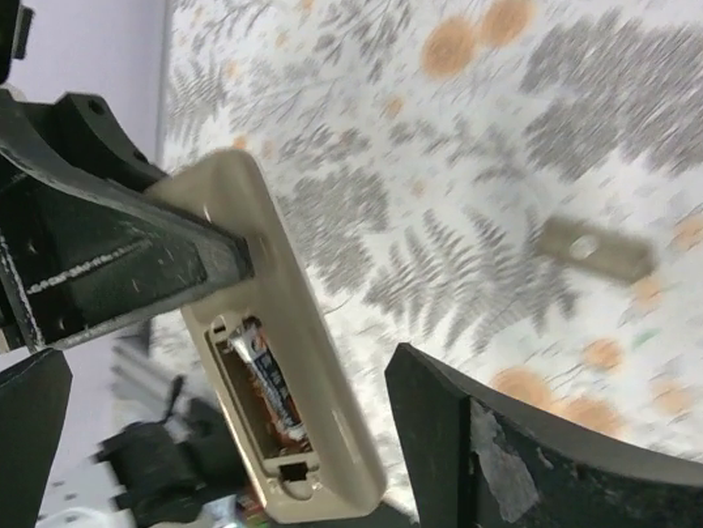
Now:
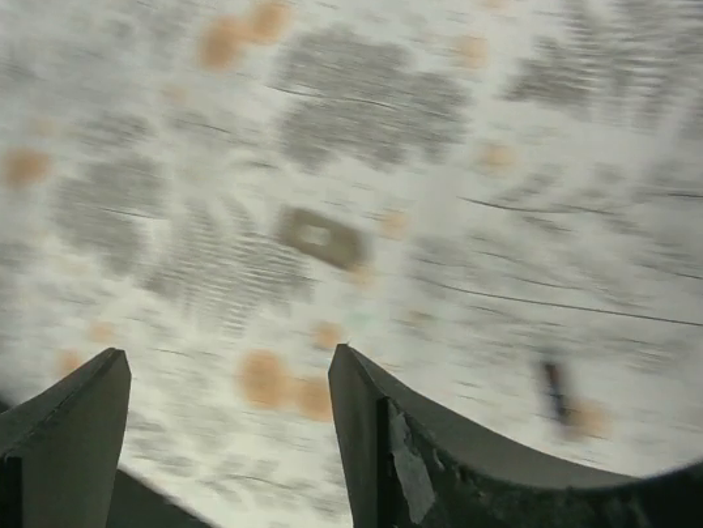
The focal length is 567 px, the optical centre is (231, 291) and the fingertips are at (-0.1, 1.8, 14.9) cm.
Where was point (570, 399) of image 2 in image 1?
out of view
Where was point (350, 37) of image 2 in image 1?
[619, 26]
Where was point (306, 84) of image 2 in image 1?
[561, 83]
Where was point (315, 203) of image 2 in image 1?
[581, 211]
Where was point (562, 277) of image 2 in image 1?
out of view
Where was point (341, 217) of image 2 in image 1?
[617, 226]
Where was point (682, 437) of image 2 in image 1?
out of view
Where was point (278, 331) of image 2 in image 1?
[535, 347]
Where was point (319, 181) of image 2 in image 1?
[586, 187]
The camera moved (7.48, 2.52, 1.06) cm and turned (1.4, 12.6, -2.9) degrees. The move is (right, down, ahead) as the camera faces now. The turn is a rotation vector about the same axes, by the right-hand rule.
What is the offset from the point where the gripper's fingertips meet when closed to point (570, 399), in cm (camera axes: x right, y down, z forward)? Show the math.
Same point in image 1: out of view, so can't triangulate
Depth by eye ≈ 26.2 cm
Right of the camera ≈ 15.9 cm
Down from the camera ≈ 5.0 cm
From the fingertips = (right, down, depth) − fingertips = (15.9, 5.0, 26.2) − (-0.1, 1.8, 14.9) = (16.0, 3.2, 11.3) cm
If I closed now, would that point be between the fingertips? no
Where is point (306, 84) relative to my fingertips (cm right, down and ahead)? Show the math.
Same point in image 1: (561, 83)
Lens distortion: small
Without the rotation = (561, 83) rotated by (-1.4, -12.6, 2.9) degrees = (417, 130)
Disparity in x = 417 − 306 = 111 px
Pixels from centre = 417 − 231 = 186 px
Depth = (focal length × move right − pixels from centre × move ahead) / disparity = (567 × 7.48 − 186 × 1.06) / 111 = (4241.16 − 197.16) / 111 = 4044 / 111 = 36.4 cm
Right of the camera = (x − centre x) × depth / focal length = (306 − 231) × 36.4 / 567 = 4.8 cm
Down from the camera = (y − centre y) × depth / focal length = (84 − 291) × 36.4 / 567 = -13.3 cm
From the fingertips = (right, down, depth) − fingertips = (4.8, -13.3, 36.4) − (-0.1, 1.8, 14.9) = (4.9, -15.1, 21.5) cm
If I closed now, would that point be between the fingertips? no
